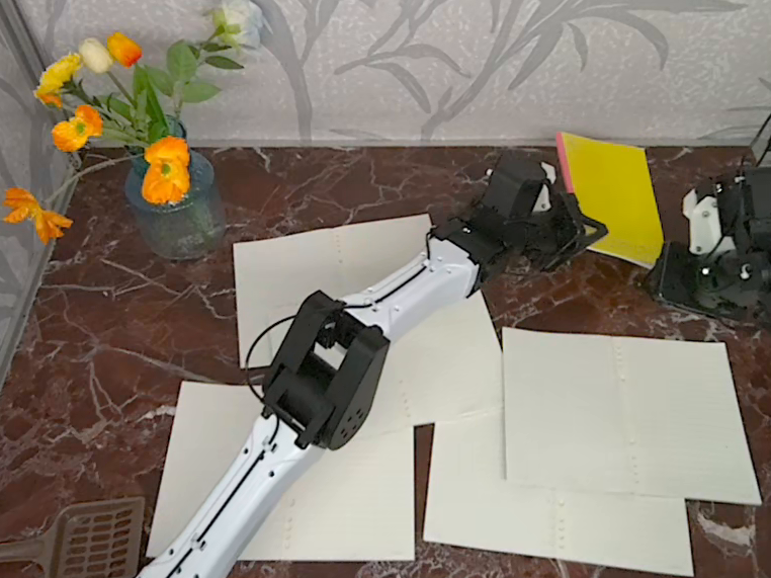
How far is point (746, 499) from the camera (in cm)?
86.3
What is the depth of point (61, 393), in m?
0.96
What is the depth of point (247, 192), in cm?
117.8
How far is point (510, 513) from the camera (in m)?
0.85
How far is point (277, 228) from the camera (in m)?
1.13
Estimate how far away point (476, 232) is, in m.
0.86
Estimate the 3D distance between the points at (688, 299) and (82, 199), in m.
0.89
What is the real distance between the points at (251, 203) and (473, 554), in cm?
60.2
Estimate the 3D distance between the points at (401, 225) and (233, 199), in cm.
26.5
